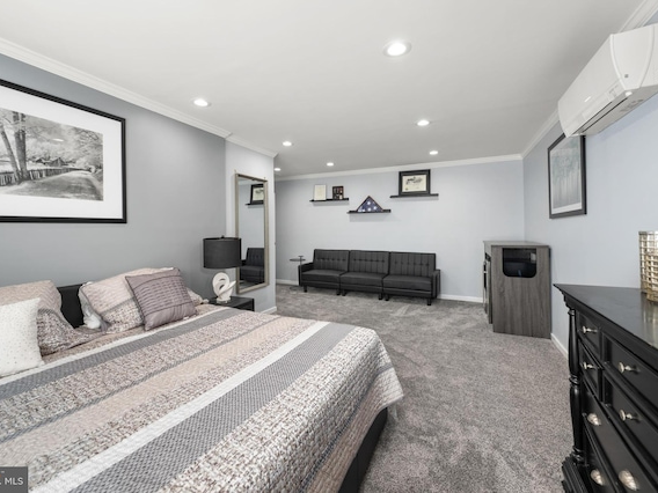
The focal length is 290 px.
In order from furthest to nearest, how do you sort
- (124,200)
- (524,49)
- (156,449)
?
1. (124,200)
2. (524,49)
3. (156,449)

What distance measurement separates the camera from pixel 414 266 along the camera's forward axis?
18.7 feet

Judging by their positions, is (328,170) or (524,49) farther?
(328,170)

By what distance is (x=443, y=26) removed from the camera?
5.95 ft

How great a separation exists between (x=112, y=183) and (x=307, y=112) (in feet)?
6.45

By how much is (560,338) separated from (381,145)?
10.6 ft

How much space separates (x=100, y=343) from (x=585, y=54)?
3789 mm

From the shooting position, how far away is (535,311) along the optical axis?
3.62 m

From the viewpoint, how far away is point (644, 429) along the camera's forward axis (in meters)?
0.84

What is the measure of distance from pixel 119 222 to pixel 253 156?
7.05 ft

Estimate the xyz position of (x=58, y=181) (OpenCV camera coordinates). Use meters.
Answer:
(-2.03, -0.49, 2.13)

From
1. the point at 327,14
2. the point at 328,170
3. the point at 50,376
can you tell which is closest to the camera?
the point at 50,376

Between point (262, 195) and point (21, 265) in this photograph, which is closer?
point (21, 265)

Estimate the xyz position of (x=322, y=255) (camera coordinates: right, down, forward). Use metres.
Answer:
(-0.16, 0.19, 6.49)

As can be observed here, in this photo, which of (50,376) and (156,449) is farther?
(50,376)

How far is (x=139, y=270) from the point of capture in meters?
2.46

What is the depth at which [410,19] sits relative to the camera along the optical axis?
1752mm

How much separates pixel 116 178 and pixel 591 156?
3980 mm

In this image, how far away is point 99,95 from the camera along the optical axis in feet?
7.83

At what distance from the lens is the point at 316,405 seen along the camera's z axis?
1158mm

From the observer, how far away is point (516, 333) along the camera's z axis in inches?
146

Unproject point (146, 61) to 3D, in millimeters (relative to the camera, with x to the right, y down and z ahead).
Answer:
(-1347, -1359, 2114)

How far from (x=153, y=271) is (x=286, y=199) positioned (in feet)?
15.7
